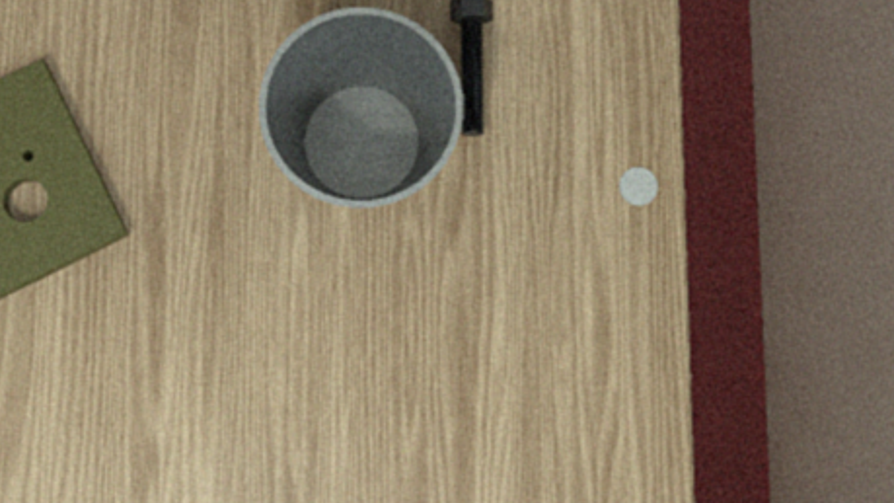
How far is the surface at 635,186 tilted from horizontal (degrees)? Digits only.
0
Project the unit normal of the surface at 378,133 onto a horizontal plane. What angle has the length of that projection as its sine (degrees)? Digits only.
0
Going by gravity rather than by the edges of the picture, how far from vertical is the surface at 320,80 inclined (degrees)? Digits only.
8
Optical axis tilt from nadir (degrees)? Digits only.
6
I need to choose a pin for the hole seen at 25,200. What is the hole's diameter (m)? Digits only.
0.021
